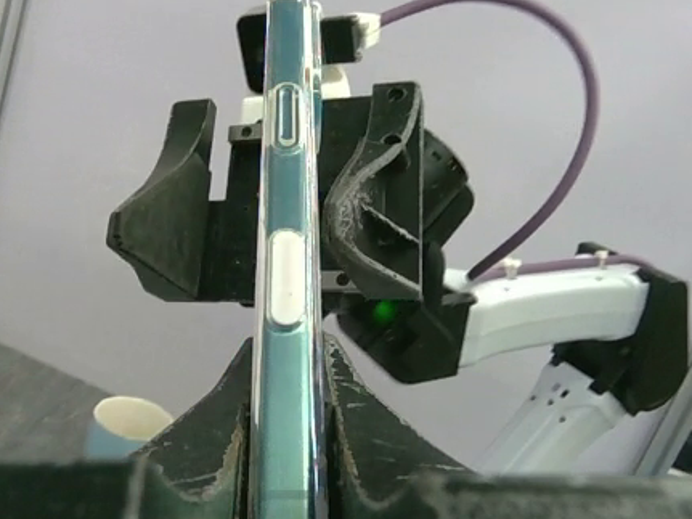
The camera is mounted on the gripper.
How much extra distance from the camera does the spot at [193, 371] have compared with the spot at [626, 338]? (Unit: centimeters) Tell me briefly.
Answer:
In this image, the spot at [193, 371] is behind the spot at [626, 338] by roughly 37.3cm.
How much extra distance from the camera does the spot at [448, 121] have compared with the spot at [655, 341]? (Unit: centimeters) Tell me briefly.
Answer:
In this image, the spot at [448, 121] is behind the spot at [655, 341] by roughly 26.7cm.
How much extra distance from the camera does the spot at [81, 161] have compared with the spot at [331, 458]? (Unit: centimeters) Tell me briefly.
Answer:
In this image, the spot at [81, 161] is behind the spot at [331, 458] by roughly 79.4cm.
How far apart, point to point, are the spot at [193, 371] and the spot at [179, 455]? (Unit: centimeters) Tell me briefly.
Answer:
The Euclidean distance from the spot at [193, 371] to the spot at [179, 455] measures 85.6cm.
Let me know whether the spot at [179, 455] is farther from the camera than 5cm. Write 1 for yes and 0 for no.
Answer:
1
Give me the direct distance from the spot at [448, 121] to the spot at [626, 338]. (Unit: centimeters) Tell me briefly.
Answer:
The Euclidean distance from the spot at [448, 121] to the spot at [626, 338] measures 36.1cm.
